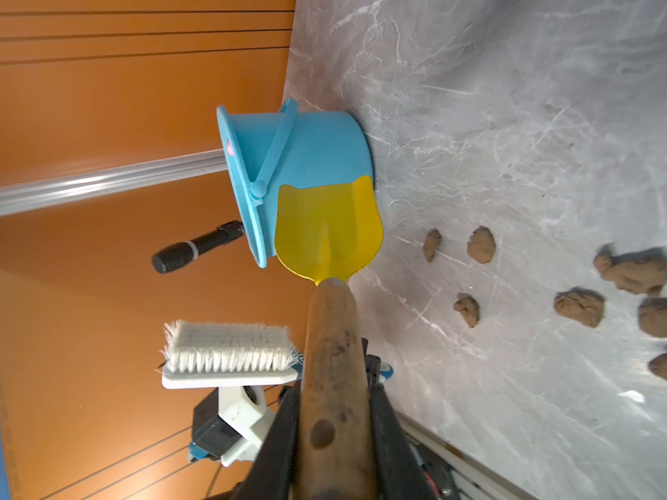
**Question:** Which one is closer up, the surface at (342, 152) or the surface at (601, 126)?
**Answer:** It looks like the surface at (601, 126) is nearer.

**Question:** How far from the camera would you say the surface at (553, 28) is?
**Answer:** That's 16.5 cm.

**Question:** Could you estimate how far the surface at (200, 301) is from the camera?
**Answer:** Looks like 76.5 cm.

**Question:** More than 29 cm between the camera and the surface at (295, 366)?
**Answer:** No

